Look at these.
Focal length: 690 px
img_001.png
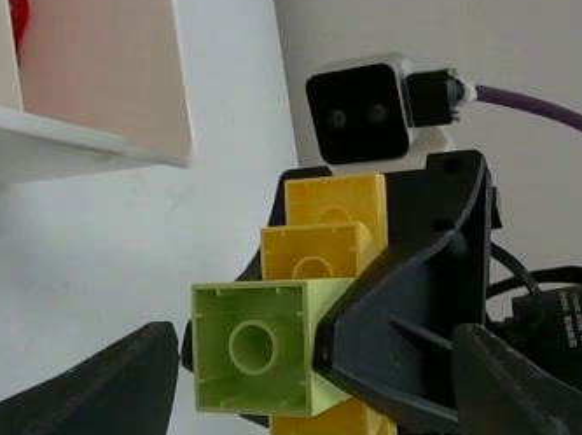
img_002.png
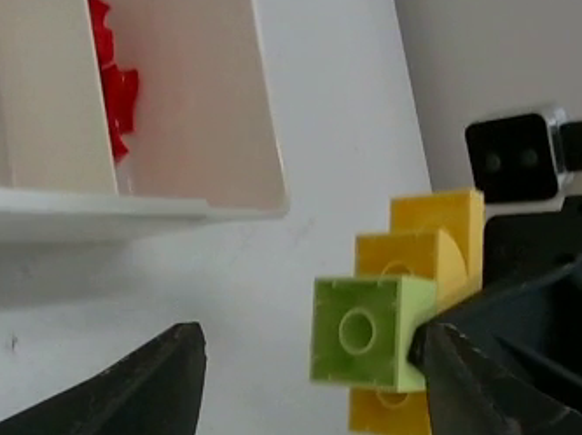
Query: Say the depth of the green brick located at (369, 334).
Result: I'd say 18.9 centimetres.
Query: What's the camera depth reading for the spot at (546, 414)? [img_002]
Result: It's roughly 8.9 centimetres from the lens.
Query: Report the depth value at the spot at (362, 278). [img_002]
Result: Looks like 18.9 centimetres.
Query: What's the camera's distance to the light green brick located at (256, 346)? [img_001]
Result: I'd say 17.2 centimetres.
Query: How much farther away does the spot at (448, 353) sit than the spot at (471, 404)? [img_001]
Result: Depth difference is 8.3 centimetres.
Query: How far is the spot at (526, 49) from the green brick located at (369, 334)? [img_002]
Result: Straight line: 65.8 centimetres.
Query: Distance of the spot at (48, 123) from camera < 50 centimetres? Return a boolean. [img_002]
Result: True
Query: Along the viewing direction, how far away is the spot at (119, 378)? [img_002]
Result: That's 11.0 centimetres.
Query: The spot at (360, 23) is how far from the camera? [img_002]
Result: 70.0 centimetres, roughly.
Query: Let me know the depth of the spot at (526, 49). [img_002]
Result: Roughly 75.9 centimetres.
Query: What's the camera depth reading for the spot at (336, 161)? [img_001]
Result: Approximately 30.3 centimetres.
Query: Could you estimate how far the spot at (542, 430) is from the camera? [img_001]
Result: Depth: 8.4 centimetres.
